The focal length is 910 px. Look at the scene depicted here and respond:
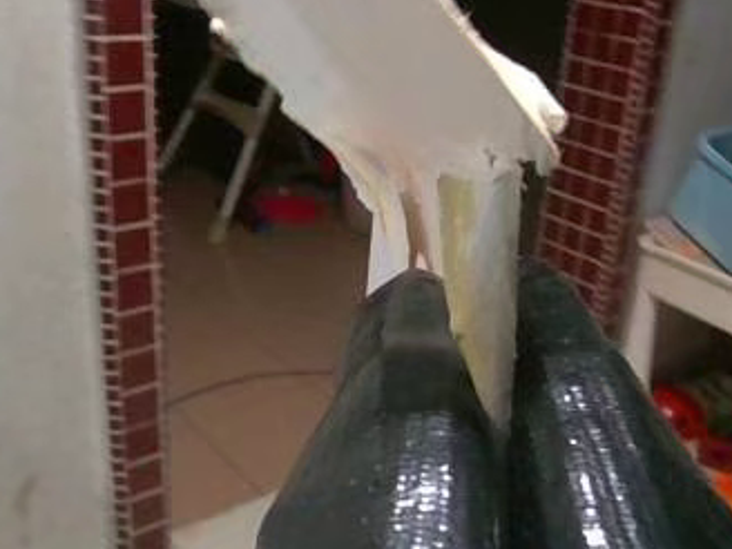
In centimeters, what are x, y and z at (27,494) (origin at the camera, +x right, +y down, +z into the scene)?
(-39.6, 25.6, 105.5)

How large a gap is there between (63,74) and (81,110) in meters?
0.040

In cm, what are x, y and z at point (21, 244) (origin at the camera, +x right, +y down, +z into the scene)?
(-36.9, -3.2, 96.1)

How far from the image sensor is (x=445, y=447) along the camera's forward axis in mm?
62

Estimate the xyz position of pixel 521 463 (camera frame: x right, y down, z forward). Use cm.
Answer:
(1.1, 1.4, 6.5)

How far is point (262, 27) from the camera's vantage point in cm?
10.7

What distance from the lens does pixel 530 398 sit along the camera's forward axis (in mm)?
68

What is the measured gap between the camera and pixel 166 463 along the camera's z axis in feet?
3.658

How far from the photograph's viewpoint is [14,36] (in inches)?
35.20

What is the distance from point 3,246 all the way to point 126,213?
0.130 meters

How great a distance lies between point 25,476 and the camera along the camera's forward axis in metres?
1.046

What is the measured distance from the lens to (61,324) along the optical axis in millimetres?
1013

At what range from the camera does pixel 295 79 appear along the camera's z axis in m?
0.109

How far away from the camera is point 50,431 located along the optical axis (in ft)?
3.435
